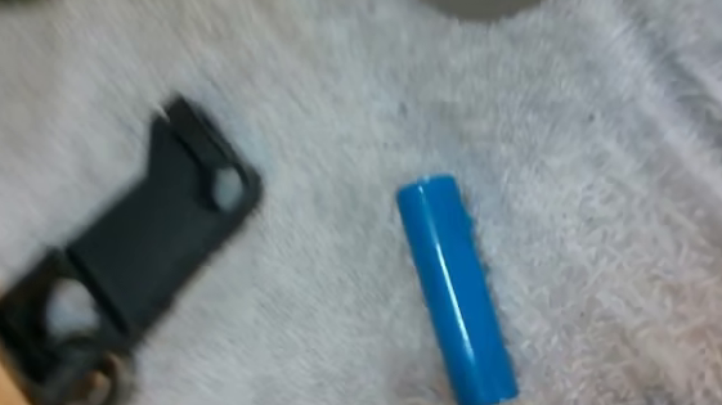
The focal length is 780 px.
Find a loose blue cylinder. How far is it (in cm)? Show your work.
Location: (457, 291)
Edge pixels: (426, 301), (485, 284)
Span in pixels = √((485 − 426)² + (301 − 284)²) = 61 px
True span ≈ 1.7 cm
Depth = focal length × true span ÷ span in pixels = 780 × 1.7 ÷ 61 = 21.7 cm
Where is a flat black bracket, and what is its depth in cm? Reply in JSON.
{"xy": [135, 260], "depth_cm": 23.8}
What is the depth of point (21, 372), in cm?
23.6
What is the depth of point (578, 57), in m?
0.22
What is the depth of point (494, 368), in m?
0.21
